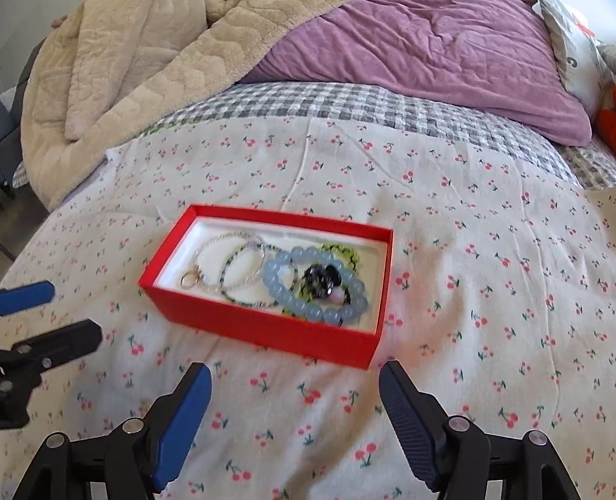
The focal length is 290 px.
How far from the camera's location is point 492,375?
17.5 cm

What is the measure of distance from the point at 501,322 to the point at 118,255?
39.3cm

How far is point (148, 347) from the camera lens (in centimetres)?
21.4

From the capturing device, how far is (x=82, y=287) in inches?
10.38

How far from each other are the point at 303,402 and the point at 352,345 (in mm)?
54

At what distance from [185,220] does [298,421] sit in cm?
18.9

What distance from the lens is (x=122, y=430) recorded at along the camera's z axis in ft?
0.191

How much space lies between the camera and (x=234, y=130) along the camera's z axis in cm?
38.7

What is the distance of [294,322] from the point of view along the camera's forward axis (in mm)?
170

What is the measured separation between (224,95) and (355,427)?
57.4 cm

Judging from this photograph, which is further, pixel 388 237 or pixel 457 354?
pixel 388 237

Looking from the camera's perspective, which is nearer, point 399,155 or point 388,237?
point 388,237

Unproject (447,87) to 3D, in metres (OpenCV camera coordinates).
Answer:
(0.269, -0.325, 0.462)

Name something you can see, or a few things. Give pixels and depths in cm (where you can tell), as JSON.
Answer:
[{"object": "red box", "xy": [266, 325], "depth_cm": 18.2}, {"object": "beige fleece blanket", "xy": [142, 50]}, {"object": "pale blue bead bracelet", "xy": [319, 289]}, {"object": "purple duvet", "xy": [429, 41]}]

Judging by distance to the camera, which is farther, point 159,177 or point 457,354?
point 159,177

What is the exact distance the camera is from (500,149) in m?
0.339

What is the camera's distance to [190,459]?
15.4cm

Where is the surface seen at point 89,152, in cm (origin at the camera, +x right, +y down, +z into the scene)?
(-44.4, -22.1, 46.1)
